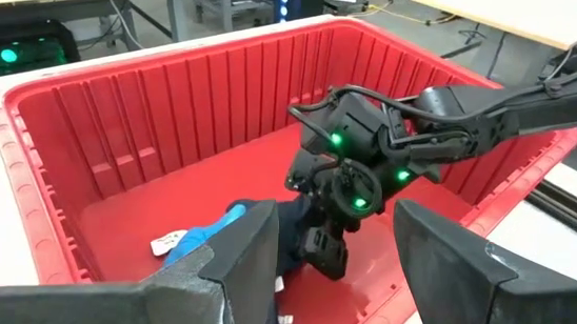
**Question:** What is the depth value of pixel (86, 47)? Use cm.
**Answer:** Pixel (86, 47) lies at roughly 265.5 centimeters from the camera.

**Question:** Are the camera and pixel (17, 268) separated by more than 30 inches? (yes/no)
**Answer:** no

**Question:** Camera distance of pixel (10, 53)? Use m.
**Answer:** From the lens, pixel (10, 53) is about 1.899 meters away.

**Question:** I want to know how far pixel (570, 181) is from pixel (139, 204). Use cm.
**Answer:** The vector from pixel (570, 181) to pixel (139, 204) has a length of 79.8 centimeters.

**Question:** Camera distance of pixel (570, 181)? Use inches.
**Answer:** The camera sees pixel (570, 181) at a depth of 25.7 inches.

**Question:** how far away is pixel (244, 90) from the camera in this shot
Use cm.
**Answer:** Pixel (244, 90) has a depth from the camera of 57.0 centimeters.

